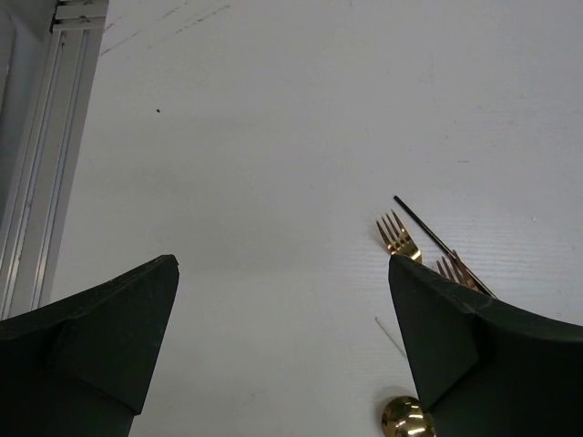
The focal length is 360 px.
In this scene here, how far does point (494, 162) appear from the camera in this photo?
1.128 ft

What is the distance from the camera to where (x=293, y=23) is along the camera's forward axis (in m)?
0.406

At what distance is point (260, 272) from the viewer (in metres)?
0.329

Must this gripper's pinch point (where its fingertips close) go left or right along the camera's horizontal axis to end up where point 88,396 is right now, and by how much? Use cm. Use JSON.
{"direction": "left", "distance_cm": 4.5}

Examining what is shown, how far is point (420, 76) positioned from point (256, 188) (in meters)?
0.211

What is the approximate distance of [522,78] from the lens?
0.367 meters

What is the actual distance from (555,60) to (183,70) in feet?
1.310

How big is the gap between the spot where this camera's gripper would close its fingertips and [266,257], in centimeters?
18.5

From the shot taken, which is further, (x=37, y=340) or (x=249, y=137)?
(x=249, y=137)

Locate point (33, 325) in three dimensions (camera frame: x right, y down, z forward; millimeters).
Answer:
(-57, 22, 77)

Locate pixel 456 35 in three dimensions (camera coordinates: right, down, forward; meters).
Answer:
(0.178, -0.206, 0.387)

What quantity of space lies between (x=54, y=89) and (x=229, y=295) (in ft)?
1.117

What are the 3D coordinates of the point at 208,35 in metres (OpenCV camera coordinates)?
(-0.100, -0.218, 0.409)

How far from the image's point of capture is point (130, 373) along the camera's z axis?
0.358 ft

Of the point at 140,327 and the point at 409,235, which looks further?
the point at 409,235

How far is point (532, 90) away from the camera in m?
0.362

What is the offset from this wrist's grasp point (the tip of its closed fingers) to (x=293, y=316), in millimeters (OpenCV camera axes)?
(6, 66, 167)

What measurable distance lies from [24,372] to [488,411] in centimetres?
9.4

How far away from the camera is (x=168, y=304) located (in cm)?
14.1

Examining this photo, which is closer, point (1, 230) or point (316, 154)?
point (316, 154)

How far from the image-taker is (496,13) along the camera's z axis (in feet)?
1.284

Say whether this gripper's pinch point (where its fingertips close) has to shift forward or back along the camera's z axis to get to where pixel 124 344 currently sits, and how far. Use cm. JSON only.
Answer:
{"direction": "back", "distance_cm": 4.4}

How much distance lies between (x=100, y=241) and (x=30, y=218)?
4.05 inches

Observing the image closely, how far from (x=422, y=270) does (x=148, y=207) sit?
30.4cm

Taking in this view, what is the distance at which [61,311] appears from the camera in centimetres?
8.7

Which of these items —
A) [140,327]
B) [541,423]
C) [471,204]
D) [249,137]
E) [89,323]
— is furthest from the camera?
[249,137]

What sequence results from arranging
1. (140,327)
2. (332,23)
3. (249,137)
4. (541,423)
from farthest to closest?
(332,23), (249,137), (140,327), (541,423)
